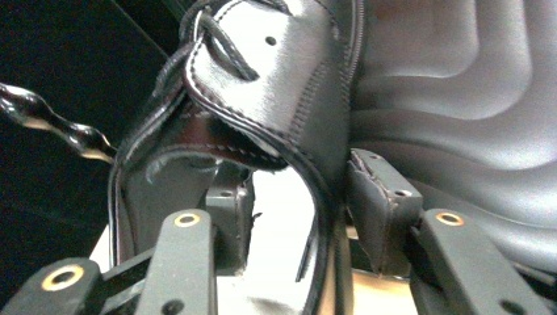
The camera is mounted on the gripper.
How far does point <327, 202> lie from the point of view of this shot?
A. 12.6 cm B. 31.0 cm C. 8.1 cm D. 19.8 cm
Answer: C
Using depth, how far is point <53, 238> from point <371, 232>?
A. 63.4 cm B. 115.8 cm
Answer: B
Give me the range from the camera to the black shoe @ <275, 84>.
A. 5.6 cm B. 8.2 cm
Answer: B
